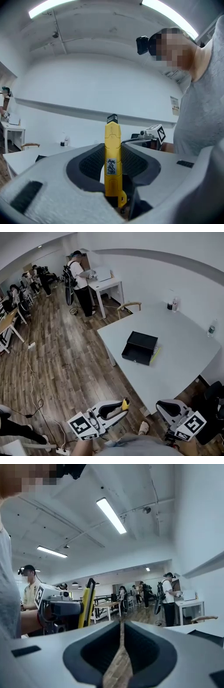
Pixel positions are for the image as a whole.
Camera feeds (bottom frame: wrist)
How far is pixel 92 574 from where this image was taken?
4195 millimetres

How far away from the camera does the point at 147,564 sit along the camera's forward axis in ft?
10.079

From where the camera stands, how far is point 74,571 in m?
4.767

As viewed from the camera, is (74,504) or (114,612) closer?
(74,504)

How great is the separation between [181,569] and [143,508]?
6.772 feet

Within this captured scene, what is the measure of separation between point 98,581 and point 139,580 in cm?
262.4

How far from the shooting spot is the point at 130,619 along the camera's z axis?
3478 millimetres

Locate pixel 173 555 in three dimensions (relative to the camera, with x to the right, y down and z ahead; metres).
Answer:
(2.075, -0.703, 2.618)

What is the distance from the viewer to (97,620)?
3758mm

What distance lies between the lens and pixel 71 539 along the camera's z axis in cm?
267.4

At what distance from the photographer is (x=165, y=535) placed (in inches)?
110.17

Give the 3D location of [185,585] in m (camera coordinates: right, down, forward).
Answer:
(2.206, 0.293, 2.232)

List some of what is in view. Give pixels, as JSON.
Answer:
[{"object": "box", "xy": [207, 637]}]

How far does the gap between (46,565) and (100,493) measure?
6138mm

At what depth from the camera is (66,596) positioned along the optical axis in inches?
10.44

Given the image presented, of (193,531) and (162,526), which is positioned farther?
(162,526)

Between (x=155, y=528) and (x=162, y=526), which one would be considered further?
(x=155, y=528)

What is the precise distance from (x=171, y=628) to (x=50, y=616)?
42.15 inches
